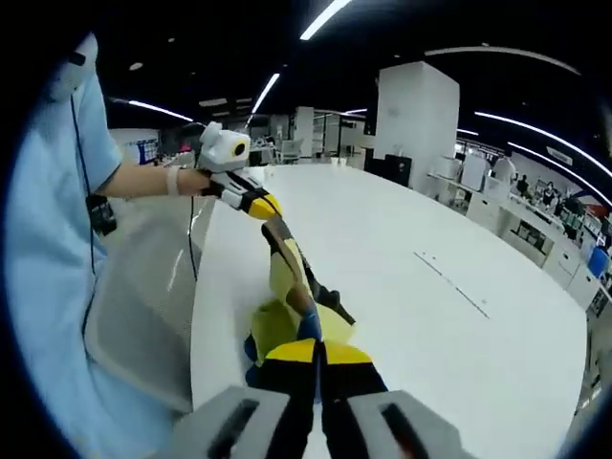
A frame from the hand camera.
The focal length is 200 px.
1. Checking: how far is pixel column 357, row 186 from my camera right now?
approx. 1132 millimetres
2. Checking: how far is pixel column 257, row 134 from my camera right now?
approx. 5396 millimetres
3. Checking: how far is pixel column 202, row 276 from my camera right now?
approx. 414 millimetres
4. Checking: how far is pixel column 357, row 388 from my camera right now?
approx. 62 millimetres
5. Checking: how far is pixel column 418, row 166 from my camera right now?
approx. 2527 millimetres
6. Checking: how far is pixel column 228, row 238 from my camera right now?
approx. 567 millimetres
